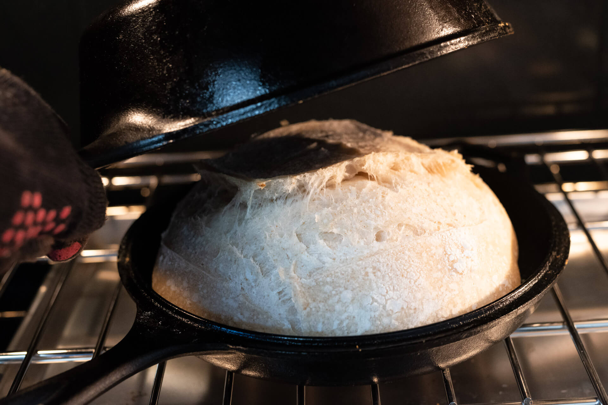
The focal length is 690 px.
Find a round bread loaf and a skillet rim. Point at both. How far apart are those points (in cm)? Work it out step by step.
Round bread loaf: at (337, 236), depth: about 40.9 cm
Skillet rim: at (358, 340), depth: about 36.0 cm
Gap in the image plane: about 5.3 cm
Depth gap = 40.9 - 36.0 = 4.9 cm
Total distance = sqrt(gap in the image plane^2 + depth gap^2) = sqrt(5.3^2 + 4.9^2) = 7.2 cm
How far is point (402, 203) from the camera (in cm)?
42.2
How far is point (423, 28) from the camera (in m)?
0.360
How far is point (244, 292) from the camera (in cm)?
40.6
